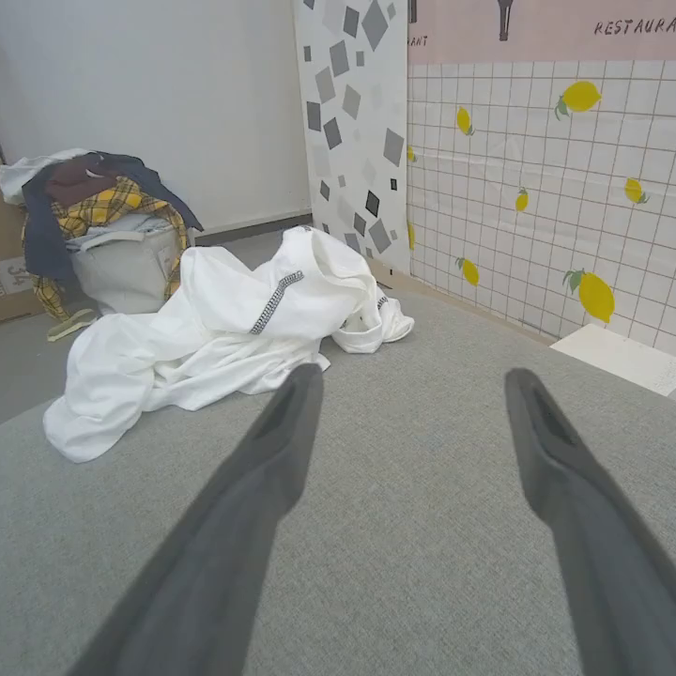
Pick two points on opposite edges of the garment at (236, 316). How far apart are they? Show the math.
Real span: about 27.1 cm
Opposite edges: (66, 382), (368, 266)
Span in the image = sqrt((368 - 66)^2 + (382 - 266)^2) = 324 px
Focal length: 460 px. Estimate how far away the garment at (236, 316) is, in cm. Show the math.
Distance = focal length * real span / span in the image = 460 * 27.1 / 324 = 38.5 cm
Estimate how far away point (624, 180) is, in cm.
82.4
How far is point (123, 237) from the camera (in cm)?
122.4
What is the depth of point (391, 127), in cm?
123.0
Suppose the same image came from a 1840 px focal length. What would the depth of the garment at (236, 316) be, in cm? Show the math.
Distance = focal length * real span / span in the image = 1840 * 27.1 / 324 = 153.9 cm
